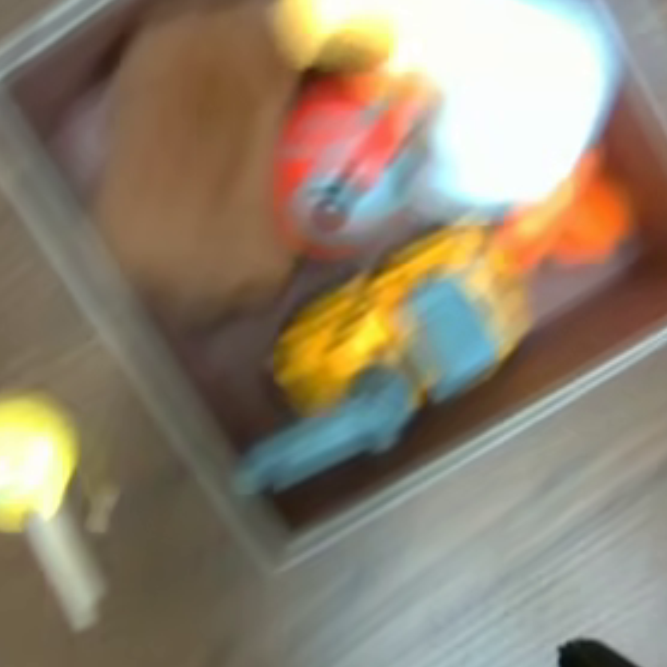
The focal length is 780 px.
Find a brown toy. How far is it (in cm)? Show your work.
Pixel: (207, 77)
Edge pixels: (108, 150), (273, 154)
Size in the image = sqrt((273 - 108)**2 + (154 - 150)**2) = 165 px
True size ~ 5.8 cm
Depth = focal length * true size / size in the image = 780 * 5.8 / 165 = 27.4 cm
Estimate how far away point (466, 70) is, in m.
0.27
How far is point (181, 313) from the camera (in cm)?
35.1
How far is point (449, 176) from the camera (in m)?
0.28
